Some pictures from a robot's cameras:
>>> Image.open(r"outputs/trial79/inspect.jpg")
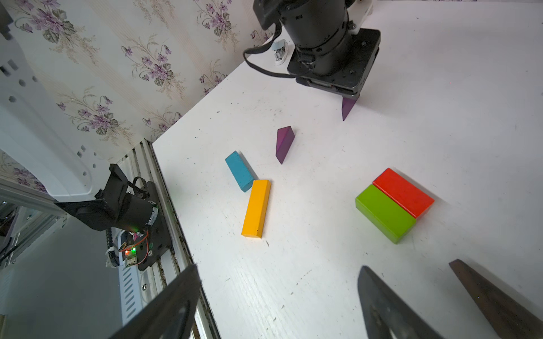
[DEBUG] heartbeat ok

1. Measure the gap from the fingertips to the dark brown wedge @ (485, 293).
about 0.204 m
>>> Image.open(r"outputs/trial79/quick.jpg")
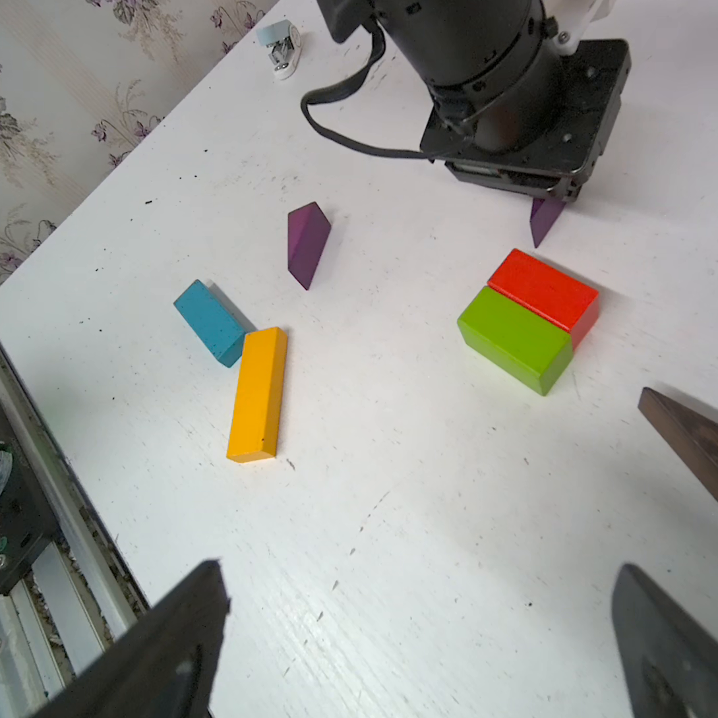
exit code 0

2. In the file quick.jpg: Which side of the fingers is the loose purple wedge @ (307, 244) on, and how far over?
left: 0.083 m
